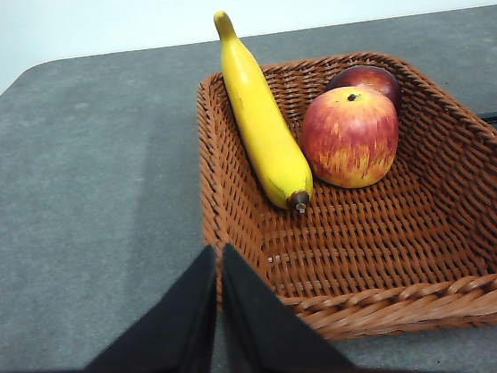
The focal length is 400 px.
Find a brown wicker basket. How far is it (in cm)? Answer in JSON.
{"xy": [394, 256], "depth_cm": 25.3}
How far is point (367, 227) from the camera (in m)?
0.277
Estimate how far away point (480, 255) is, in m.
0.246
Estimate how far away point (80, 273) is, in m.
0.281
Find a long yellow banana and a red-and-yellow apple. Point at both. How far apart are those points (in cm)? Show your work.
Long yellow banana: at (281, 166), depth ≈ 27.5 cm
Red-and-yellow apple: at (350, 131), depth ≈ 27.9 cm
Gap across the image ≈ 5.4 cm
Depth gap = 27.9 - 27.5 = 0.4 cm
Total distance = √(gap across the image² + depth gap²) = √(5.4² + 0.4²) = 5.4 cm
